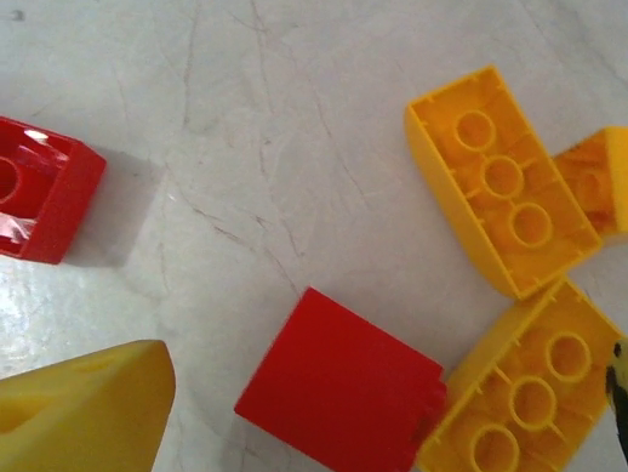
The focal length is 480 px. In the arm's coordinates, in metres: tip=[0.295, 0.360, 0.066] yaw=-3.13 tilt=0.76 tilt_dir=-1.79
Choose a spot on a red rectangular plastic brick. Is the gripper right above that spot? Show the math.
Red rectangular plastic brick: pixel (343, 391)
Where the gripper would land: (373, 359)
Offset right in the picture ≈ -0.007 m
Offset up in the picture ≈ -0.007 m
Picture right, in the arm's axes = (cos(yaw), sin(yaw)) = (cos(-3.13), sin(-3.13)) = (-1.000, -0.012)
Picture up, in the arm's axes = (-sin(yaw), cos(yaw)) = (0.012, -1.000)
Move = offset right · picture right + offset up · picture up = -0.007 · (-1.000, -0.012) + (-0.007) · (0.012, -1.000) = (0.007, 0.007) m
Target = tip + move = (0.295, 0.360) + (0.007, 0.007) = (0.302, 0.367) m
Distance to move = √(0.007² + 0.007²) = 0.010 m
Lined up (within 0.02 m)? 0.010 < 0.02, so yes
